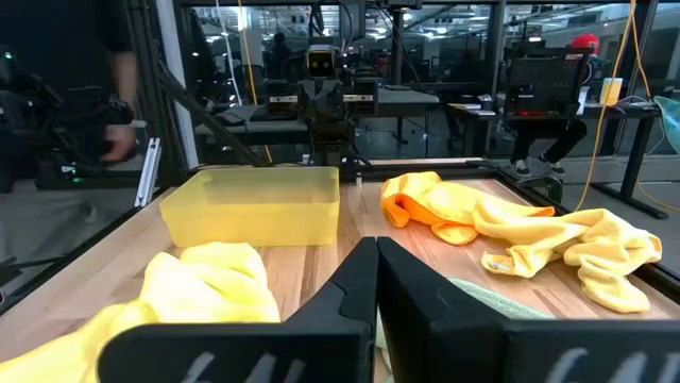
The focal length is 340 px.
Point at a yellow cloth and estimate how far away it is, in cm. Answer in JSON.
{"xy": [600, 245], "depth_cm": 40.2}
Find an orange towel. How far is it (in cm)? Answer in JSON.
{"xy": [436, 202], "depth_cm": 58.5}
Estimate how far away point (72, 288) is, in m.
0.407
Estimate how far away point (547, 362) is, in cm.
3.5
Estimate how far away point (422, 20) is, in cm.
381.3
